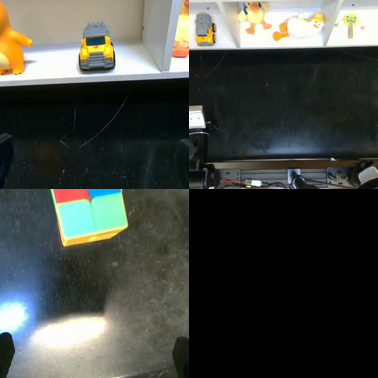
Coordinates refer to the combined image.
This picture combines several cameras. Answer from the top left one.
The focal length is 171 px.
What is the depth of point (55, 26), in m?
0.446
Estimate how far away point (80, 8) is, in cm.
42.0
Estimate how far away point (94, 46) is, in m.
0.284
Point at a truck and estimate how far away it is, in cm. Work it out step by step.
Position in the image: (97, 47)
Edges: (80, 46), (112, 45)
Apparent size = √((112 - 80)² + (46 - 45)²) = 32 px
Actual size ≈ 5.3 cm
Depth = focal length × actual size / apparent size = 171 × 5.3 / 32 = 28.3 cm
